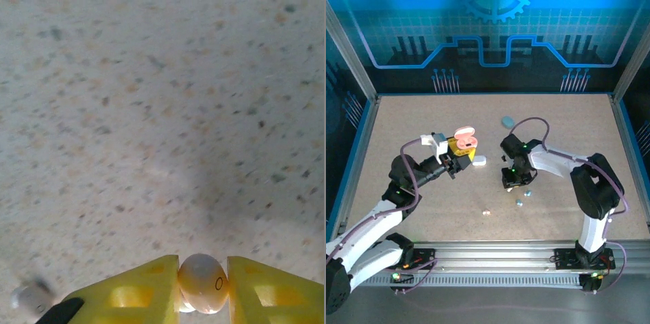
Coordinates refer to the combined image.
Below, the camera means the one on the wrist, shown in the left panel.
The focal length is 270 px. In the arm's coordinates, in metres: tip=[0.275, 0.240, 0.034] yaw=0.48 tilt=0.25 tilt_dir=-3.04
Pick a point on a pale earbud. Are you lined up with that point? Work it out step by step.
Pale earbud: pixel (200, 280)
Going straight down, the gripper lands at: (203, 269)
Offset right in the picture ≈ 0.000 m
Offset up in the picture ≈ 0.002 m
Picture right, in the arm's axes = (cos(yaw), sin(yaw)) = (cos(0.48), sin(0.48)) = (0.887, 0.462)
Picture up, in the arm's axes = (-sin(yaw), cos(yaw)) = (-0.462, 0.887)
Move = offset right × picture right + offset up × picture up = 0.000 × (0.887, 0.462) + 0.002 × (-0.462, 0.887) = (-0.001, 0.002) m
Target = tip + move = (0.275, 0.240) + (-0.001, 0.002) = (0.274, 0.242) m
Distance to move = √((-0.001)² + 0.002²) = 0.002 m
Lined up (within 0.02 m)? 0.002 < 0.02, so yes
